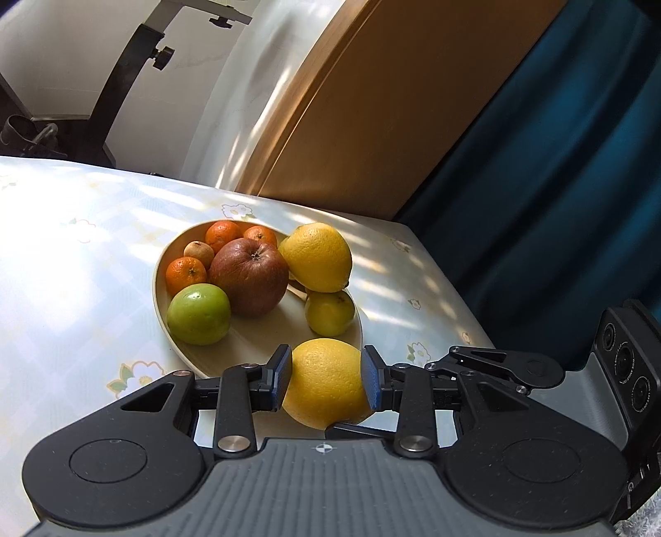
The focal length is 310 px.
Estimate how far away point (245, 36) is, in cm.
62.7
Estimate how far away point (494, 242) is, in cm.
56.2
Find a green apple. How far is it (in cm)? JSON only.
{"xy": [198, 314], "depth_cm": 20.0}
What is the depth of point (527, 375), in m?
0.165
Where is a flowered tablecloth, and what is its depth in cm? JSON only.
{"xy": [83, 289], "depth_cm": 19.3}
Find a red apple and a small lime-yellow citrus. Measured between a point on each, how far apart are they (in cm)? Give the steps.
Red apple: at (250, 281), depth ≈ 23.3 cm
Small lime-yellow citrus: at (331, 312), depth ≈ 27.9 cm
Offset across the image ≈ 6.9 cm
Depth offset = 27.9 - 23.3 = 4.6 cm
Straight-line distance = √(offset across the image² + depth offset²) = √(6.9² + 4.6²) = 8.3 cm
